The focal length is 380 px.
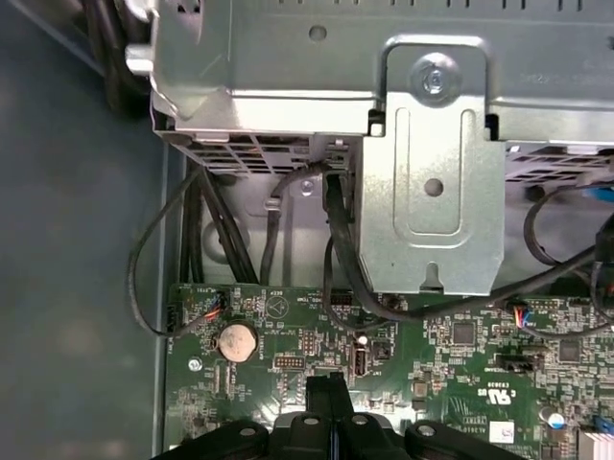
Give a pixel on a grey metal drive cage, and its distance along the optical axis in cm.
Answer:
(432,163), 12.7 cm

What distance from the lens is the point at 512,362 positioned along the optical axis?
0.659 ft

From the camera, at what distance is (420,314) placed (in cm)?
19.0

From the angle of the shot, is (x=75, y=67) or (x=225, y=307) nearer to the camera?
(x=75, y=67)

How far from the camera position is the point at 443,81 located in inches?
5.04

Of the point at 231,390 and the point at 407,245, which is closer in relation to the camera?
the point at 407,245

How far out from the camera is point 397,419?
20.6 centimetres

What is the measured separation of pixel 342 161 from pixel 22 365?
12.4cm

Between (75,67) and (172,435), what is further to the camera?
(172,435)

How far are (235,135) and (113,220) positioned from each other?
0.207ft

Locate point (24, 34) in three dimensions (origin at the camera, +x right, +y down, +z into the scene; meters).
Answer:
(-0.078, -0.056, 0.105)

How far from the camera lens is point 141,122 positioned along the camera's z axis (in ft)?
0.57

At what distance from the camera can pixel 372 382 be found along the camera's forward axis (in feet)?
0.68

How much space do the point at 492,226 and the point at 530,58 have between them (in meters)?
0.06

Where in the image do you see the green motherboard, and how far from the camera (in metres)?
(451,384), 0.206 metres

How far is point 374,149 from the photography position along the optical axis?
12.8 centimetres

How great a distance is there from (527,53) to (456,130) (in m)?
0.04

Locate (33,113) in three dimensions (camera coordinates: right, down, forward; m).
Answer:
(-0.078, -0.035, 0.108)

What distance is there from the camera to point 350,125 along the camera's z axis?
5.13 inches
